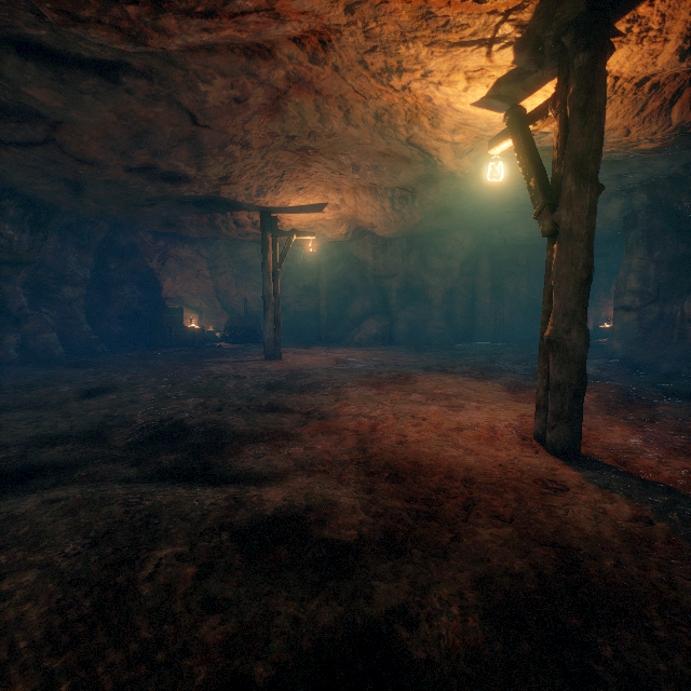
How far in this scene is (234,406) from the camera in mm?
5930

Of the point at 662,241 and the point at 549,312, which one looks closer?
the point at 549,312

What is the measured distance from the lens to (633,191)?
10133 millimetres

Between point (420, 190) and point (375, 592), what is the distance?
10216 mm

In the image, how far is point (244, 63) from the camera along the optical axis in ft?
17.2

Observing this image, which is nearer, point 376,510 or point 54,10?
point 376,510

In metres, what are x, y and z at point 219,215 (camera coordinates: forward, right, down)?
(11.70, -4.26, -4.40)

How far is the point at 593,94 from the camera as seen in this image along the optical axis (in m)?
3.57

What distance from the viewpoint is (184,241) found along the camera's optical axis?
1683 centimetres

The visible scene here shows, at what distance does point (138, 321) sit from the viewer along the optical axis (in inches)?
655

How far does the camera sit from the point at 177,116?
602 cm

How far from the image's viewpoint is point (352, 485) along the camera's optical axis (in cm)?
336

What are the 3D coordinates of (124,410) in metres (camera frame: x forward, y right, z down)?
(5.74, -3.67, 1.08)

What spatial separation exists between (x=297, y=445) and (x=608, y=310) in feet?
74.9

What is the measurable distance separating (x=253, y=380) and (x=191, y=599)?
20.3ft

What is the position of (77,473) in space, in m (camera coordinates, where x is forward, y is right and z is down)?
(3.71, -2.88, 1.37)

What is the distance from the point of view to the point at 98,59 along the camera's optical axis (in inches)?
185

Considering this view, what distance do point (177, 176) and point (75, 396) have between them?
17.9ft

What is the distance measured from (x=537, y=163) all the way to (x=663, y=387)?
639 cm

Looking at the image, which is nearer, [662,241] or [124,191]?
[124,191]

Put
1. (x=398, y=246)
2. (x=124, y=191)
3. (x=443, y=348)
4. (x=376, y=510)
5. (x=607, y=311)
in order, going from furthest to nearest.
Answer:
(x=607, y=311), (x=398, y=246), (x=443, y=348), (x=124, y=191), (x=376, y=510)

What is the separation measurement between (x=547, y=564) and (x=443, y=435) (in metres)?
2.24

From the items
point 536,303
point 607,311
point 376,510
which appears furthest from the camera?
point 607,311
